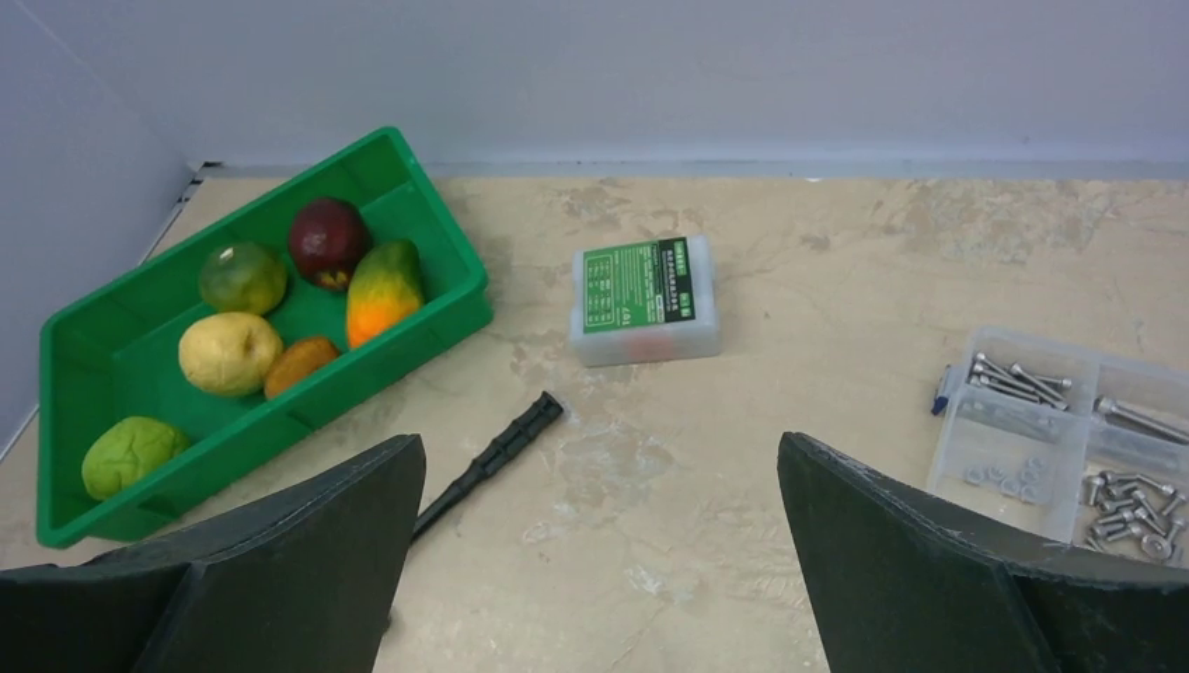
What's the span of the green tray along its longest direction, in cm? 36.8
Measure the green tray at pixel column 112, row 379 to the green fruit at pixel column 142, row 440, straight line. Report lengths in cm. 17.2
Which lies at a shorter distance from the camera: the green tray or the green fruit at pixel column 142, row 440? green fruit
